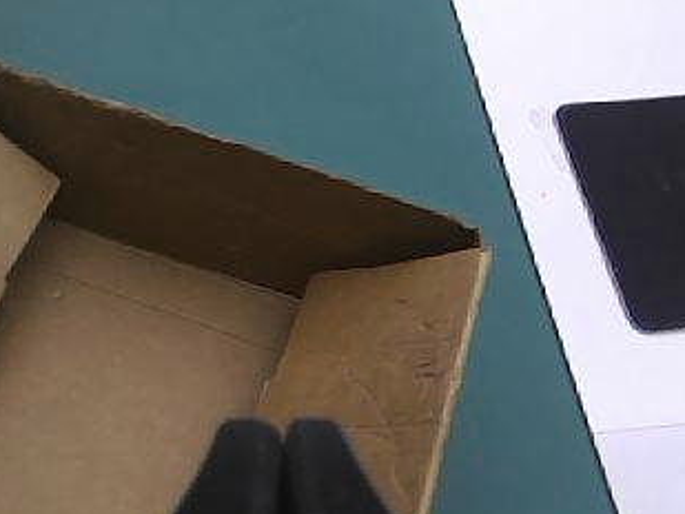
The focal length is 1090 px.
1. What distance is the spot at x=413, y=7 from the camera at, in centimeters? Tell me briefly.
The estimated depth of the spot at x=413, y=7 from the camera is 65.8 cm.
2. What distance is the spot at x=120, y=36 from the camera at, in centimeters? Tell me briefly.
The estimated depth of the spot at x=120, y=36 from the camera is 62.1 cm.
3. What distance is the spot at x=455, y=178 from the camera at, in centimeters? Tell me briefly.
The estimated depth of the spot at x=455, y=178 from the camera is 60.4 cm.
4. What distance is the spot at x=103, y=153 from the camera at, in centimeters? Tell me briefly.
The estimated depth of the spot at x=103, y=153 from the camera is 47.1 cm.
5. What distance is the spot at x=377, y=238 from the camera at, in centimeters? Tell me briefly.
The estimated depth of the spot at x=377, y=238 from the camera is 47.5 cm.
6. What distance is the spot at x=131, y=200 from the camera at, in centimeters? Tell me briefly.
The estimated depth of the spot at x=131, y=200 from the camera is 50.4 cm.
